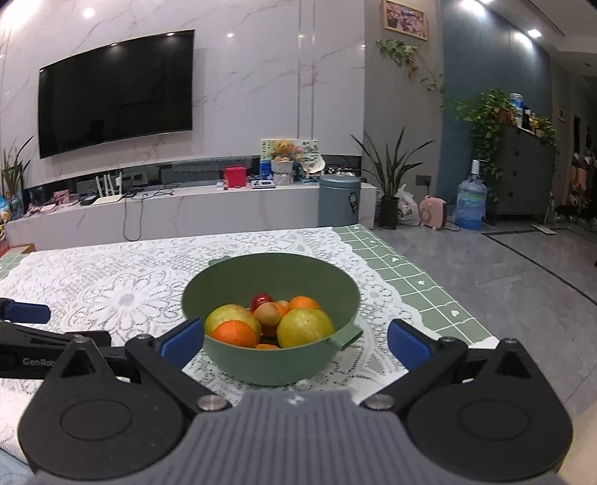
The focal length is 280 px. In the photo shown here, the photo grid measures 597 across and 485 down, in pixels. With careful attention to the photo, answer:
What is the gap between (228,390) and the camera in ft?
0.88

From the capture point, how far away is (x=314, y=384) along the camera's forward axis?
283 mm

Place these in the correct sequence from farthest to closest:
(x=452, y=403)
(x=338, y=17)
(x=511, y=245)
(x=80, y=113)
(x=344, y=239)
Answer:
(x=511, y=245) → (x=338, y=17) → (x=80, y=113) → (x=344, y=239) → (x=452, y=403)

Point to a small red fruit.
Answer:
(261, 300)

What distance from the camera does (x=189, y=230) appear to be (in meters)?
1.69

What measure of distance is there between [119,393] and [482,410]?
0.08 m

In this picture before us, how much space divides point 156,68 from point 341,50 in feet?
4.24

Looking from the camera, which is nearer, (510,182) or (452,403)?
(452,403)

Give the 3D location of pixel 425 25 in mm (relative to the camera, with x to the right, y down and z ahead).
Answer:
(1097, -1901, 1756)

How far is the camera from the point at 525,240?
1.93 m

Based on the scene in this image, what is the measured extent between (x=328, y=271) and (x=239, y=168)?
1560 mm

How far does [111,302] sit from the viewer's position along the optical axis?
0.40 metres

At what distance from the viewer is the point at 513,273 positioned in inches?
54.52

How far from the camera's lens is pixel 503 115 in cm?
192.8

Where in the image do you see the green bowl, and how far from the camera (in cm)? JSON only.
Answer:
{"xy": [271, 362], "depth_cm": 23.2}

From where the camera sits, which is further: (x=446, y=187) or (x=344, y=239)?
(x=446, y=187)

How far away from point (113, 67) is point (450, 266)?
2.47 meters

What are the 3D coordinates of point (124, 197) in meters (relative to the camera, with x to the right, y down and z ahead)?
(-1.132, -0.305, 1.598)

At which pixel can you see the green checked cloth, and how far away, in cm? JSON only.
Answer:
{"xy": [407, 278], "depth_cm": 50.8}

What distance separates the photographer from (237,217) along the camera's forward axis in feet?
5.71
